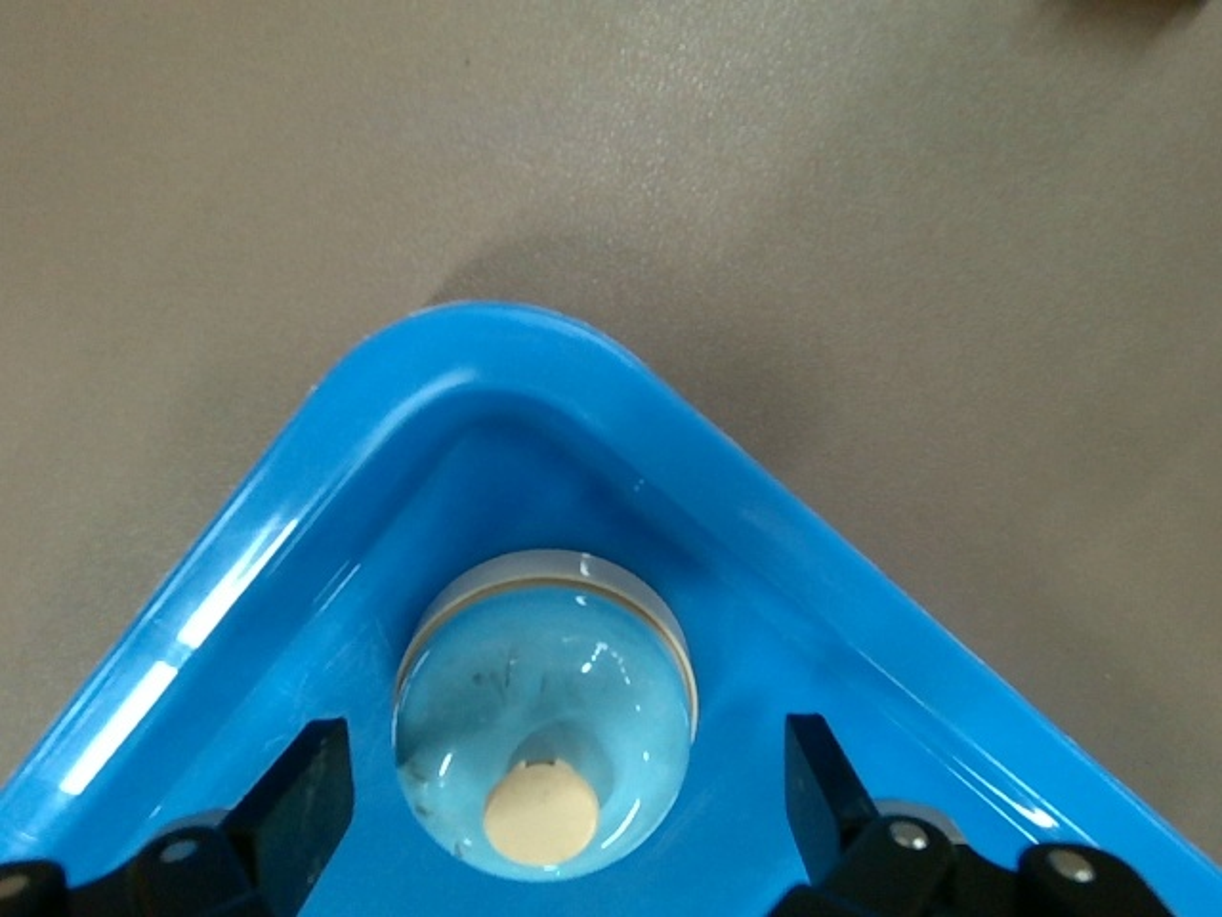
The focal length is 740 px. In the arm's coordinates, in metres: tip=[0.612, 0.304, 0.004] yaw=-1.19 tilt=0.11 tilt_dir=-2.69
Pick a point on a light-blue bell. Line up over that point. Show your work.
Light-blue bell: at (545, 734)
Going straight down, the gripper lands at: (566, 730)
Gap right in the image ≈ -0.002 m
Gap up in the image ≈ 0.019 m
Image right, in the arm's axes = (cos(yaw), sin(yaw)) = (cos(-1.19), sin(-1.19)) = (0.372, -0.928)
Image up, in the arm's axes = (-sin(yaw), cos(yaw)) = (0.928, 0.372)
Move = gap right · image right + gap up · image up = -0.002 · (0.372, -0.928) + 0.019 · (0.928, 0.372) = (0.017, 0.009) m
Target = tip + move = (0.612, 0.304) + (0.017, 0.009) = (0.629, 0.313) m
Length of the move = √(0.017² + 0.009²) = 0.019 m
Lined up to begin with (within 0.02 m)? 0.019 < 0.02, so yes
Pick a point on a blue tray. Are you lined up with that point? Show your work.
Blue tray: at (575, 392)
Going straight down, the gripper lands at: (566, 730)
Gap right in the image ≈ 0.005 m
Gap up in the image ≈ 0.079 m
Image right, in the arm's axes = (cos(yaw), sin(yaw)) = (cos(-1.19), sin(-1.19)) = (0.372, -0.928)
Image up, in the arm's axes = (-sin(yaw), cos(yaw)) = (0.928, 0.372)
Move = gap right · image right + gap up · image up = 0.005 · (0.372, -0.928) + 0.079 · (0.928, 0.372) = (0.075, 0.025) m
Target = tip + move = (0.612, 0.304) + (0.075, 0.025) = (0.687, 0.329) m
Length of the move = √(0.075² + 0.025²) = 0.079 m
Lined up (within 0.02 m)? 0.079 ≥ 0.02, so no
